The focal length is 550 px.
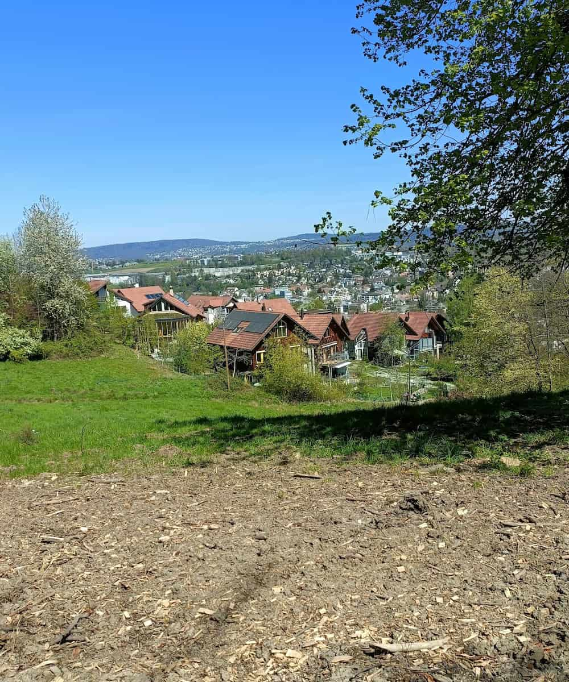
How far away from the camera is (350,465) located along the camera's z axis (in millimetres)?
6750

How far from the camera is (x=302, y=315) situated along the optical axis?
53.4 meters

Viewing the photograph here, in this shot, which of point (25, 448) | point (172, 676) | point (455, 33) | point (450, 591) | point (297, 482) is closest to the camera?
point (172, 676)

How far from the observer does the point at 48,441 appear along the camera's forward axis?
10227 millimetres

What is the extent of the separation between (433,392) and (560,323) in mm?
11552

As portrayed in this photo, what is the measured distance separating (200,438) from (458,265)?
506 centimetres

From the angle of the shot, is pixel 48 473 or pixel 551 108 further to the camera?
pixel 48 473

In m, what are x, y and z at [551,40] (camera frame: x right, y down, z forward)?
(2.94, -3.32, 6.01)

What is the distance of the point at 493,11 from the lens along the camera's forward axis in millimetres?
6879

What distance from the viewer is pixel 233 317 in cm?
4884

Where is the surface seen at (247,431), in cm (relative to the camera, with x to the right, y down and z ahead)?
(-65, 158, 955)

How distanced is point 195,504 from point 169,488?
0.79 m

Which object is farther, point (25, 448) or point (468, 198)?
point (25, 448)

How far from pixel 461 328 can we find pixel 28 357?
995 inches

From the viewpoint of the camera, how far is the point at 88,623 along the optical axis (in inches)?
152

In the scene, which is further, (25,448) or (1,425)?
(1,425)

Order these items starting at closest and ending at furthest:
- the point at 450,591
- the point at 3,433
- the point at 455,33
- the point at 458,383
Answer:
1. the point at 450,591
2. the point at 455,33
3. the point at 3,433
4. the point at 458,383

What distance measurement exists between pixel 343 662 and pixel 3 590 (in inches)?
109

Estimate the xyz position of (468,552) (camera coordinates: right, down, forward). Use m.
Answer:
(1.46, 1.68, 4.35)

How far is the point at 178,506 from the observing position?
5.77 metres

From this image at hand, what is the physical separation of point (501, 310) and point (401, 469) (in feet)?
72.3

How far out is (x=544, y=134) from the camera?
6.95 m

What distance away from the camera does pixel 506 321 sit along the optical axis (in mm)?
25750
